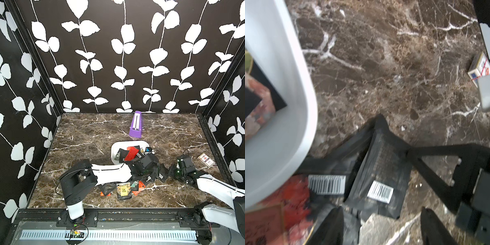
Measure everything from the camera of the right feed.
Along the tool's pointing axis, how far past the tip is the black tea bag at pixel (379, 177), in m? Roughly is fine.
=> 0.07
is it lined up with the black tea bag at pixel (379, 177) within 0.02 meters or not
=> no
